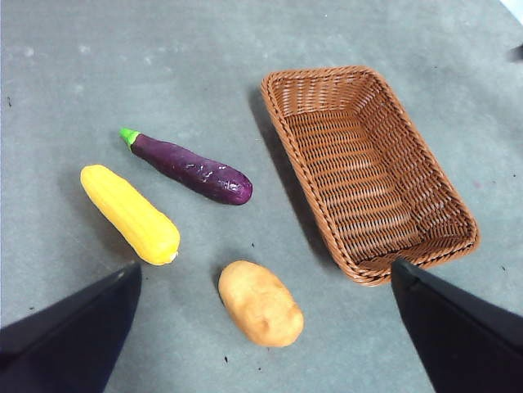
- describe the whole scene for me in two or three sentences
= an empty brown woven basket sits on a speckled grey surface, with a purple eggplant, a yellow corn cob-like item and a tan potato-like item lying to its left. two dark, blurry gripper fingers reach in from the bottom corners, spread apart with nothing between them.
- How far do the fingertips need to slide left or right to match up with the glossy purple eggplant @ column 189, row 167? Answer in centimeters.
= 9 to the left
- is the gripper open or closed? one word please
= open
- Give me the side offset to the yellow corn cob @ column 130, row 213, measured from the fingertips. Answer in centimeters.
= 13 to the left
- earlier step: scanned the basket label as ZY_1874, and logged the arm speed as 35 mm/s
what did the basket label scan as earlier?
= the basket label scanned as ZY_1874.
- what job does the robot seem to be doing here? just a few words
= putting vegetables in a basket
